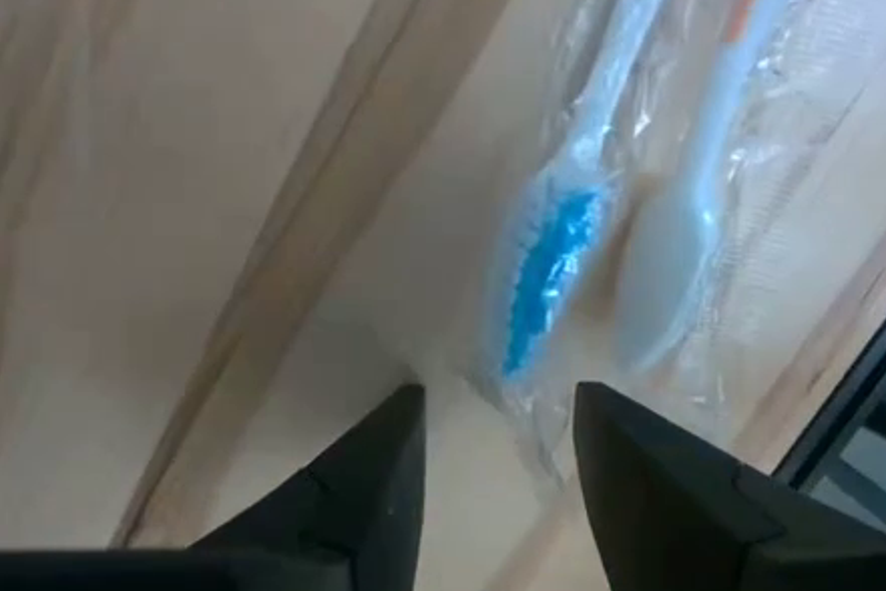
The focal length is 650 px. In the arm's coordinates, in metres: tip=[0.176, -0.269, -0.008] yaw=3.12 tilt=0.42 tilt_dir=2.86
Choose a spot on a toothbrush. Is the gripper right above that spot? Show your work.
Toothbrush: pixel (676, 234)
Going straight down, the gripper lands at: (495, 382)
Offset right in the picture ≈ 0.032 m
Offset up in the picture ≈ 0.024 m
Picture right, in the arm's axes = (cos(yaw), sin(yaw)) = (cos(3.12), sin(3.12)) = (-1.000, 0.022)
Picture up, in the arm's axes = (-sin(yaw), cos(yaw)) = (-0.022, -1.000)
Move = offset right × picture right + offset up × picture up = 0.032 × (-1.000, 0.022) + 0.024 × (-0.022, -1.000) = (-0.033, -0.023) m
New position = tip + move = (0.176, -0.269) + (-0.033, -0.023) = (0.143, -0.292) m
Length of the move = √((-0.033)² + (-0.023)²) = 0.040 m
Lined up (within 0.02 m)? 0.040 ≥ 0.02, so no
